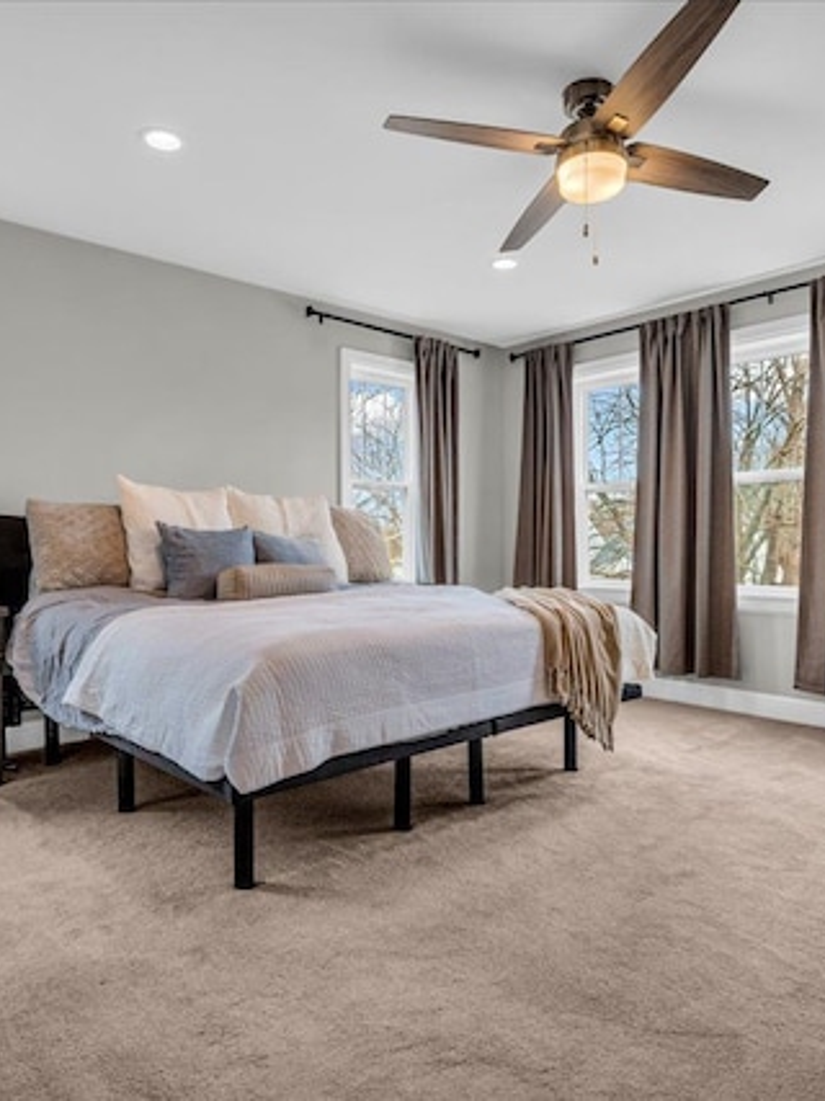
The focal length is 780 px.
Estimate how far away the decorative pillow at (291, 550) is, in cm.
380.9
